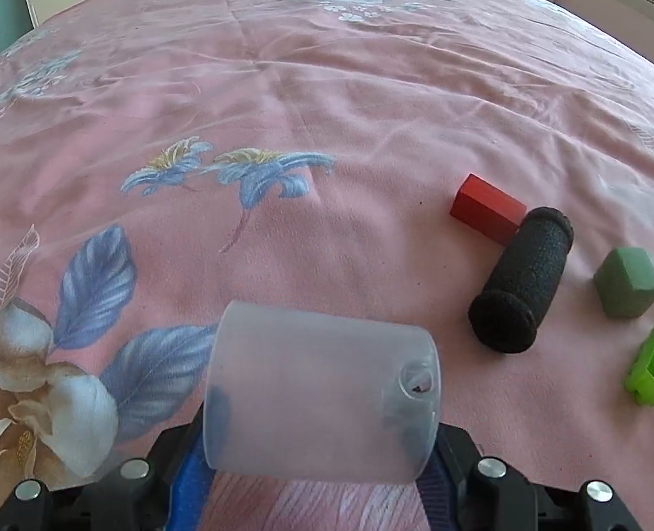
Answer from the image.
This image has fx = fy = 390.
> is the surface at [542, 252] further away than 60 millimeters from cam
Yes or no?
Yes.
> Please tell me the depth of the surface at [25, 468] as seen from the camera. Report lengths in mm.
Depth: 115 millimeters.
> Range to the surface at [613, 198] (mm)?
That's 221 millimeters.
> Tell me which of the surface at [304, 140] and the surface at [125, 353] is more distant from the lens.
The surface at [304, 140] is farther.
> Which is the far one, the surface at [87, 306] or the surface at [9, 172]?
I think the surface at [9, 172].
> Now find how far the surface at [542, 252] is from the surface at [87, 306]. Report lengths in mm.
About 226 millimeters.
